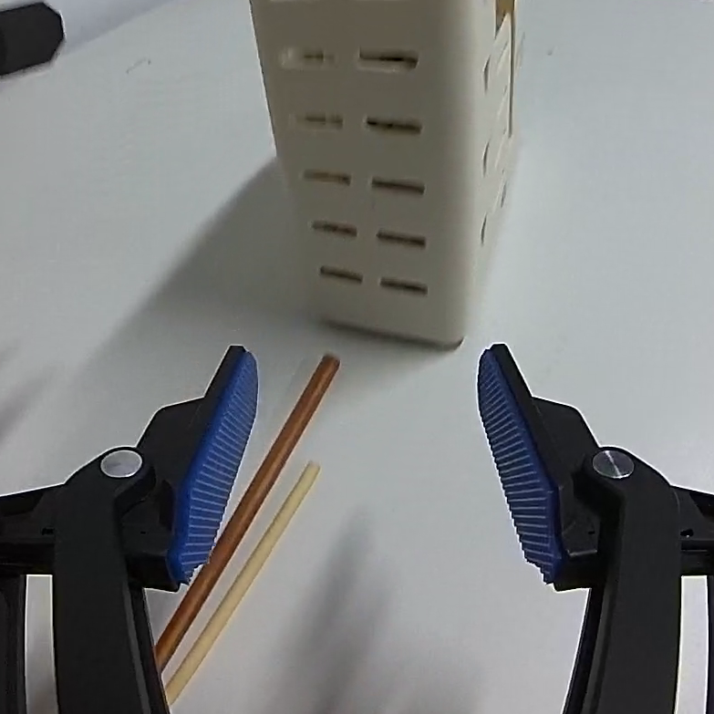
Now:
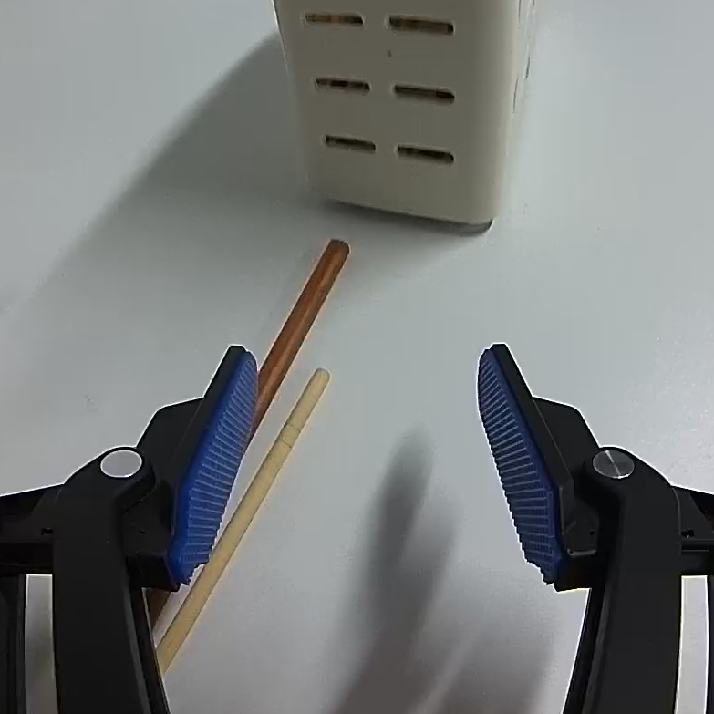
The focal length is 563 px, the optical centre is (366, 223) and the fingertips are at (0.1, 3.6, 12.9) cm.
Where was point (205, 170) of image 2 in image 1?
[217, 286]
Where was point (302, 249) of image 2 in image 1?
[300, 359]
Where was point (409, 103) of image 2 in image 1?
[389, 247]
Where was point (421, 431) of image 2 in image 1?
[402, 515]
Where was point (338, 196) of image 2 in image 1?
[331, 316]
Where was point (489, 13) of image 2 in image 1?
[455, 173]
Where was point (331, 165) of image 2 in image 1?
[325, 291]
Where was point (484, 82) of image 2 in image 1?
[453, 227]
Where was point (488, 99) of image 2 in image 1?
[457, 240]
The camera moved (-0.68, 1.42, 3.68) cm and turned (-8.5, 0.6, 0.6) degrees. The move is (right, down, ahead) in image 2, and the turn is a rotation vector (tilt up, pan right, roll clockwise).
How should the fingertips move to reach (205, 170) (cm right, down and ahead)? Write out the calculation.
Match in image 1: (217, 286)
Lens distortion: too large to triangulate
Depth ≈ 24.1 cm
Right of the camera ≈ -7.1 cm
Down from the camera ≈ -2.3 cm
Offset = (right, down, depth) - fingertips = (-7.1, -2.3, 24.1) - (0.1, 3.6, 12.9) = (-7.2, -5.9, 11.2) cm
Between the fingers? no
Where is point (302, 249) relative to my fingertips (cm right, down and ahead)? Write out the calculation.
Match in image 1: (300, 359)
Lens distortion: too large to triangulate
Depth ≈ 20.2 cm
Right of the camera = (x - centre x) * depth / focal length = (302 - 366) * 20.2 / 563 = -2.3 cm
Down from the camera = (y - centre y) * depth / focal length = (249 - 223) * 20.2 / 563 = 0.9 cm
Offset = (right, down, depth) - fingertips = (-2.3, 0.9, 20.2) - (0.1, 3.6, 12.9) = (-2.4, -2.7, 7.3) cm
Between the fingers? no
